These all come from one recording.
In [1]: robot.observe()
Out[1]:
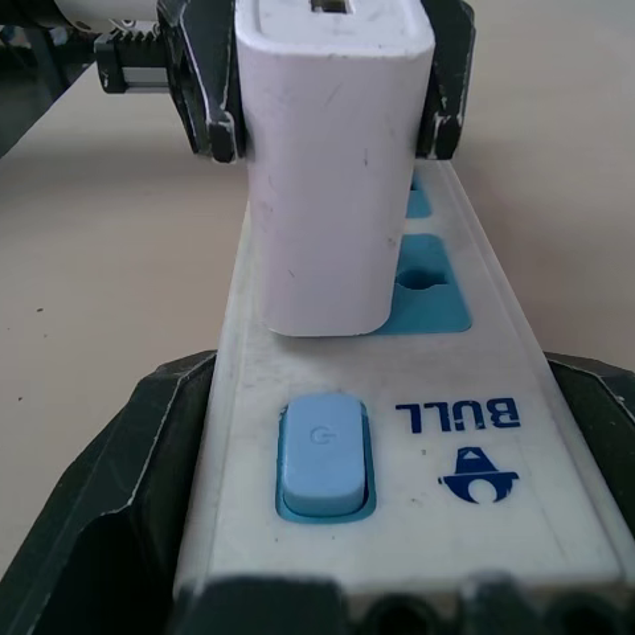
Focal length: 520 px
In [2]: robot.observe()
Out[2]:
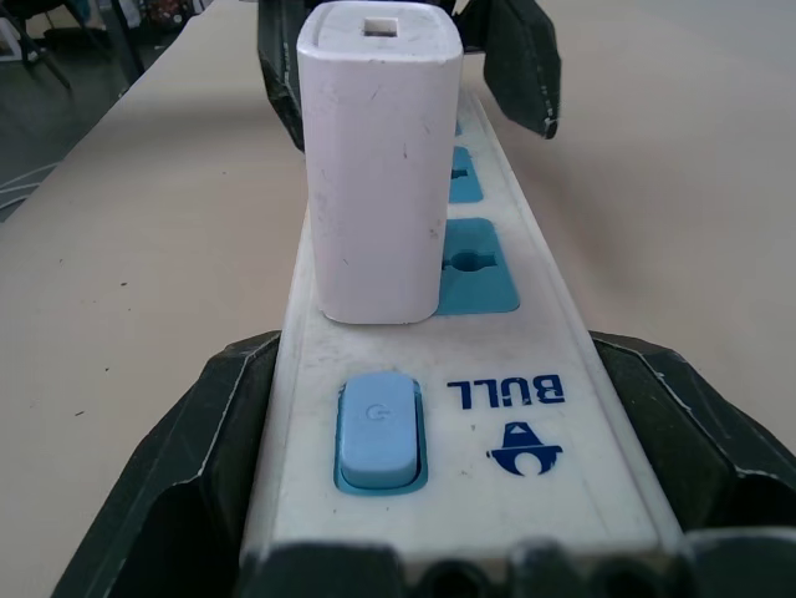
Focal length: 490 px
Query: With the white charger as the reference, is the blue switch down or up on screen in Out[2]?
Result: down
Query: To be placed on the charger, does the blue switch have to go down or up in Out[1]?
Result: up
